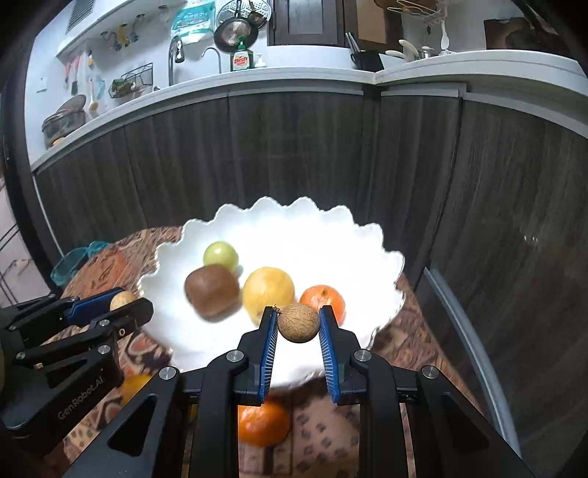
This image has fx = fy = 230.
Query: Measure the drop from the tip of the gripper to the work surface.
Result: 9.7 cm
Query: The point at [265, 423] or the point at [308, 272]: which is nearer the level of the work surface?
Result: the point at [308, 272]
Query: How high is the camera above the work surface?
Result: 20.4 cm
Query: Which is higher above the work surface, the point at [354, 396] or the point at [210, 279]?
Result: the point at [354, 396]
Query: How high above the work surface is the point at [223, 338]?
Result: 0.0 cm
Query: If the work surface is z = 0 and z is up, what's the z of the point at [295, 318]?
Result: 11.3 cm
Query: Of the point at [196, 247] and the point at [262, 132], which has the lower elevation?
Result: the point at [196, 247]
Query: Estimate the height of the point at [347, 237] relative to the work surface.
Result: 4.0 cm
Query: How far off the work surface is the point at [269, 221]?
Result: 3.5 cm
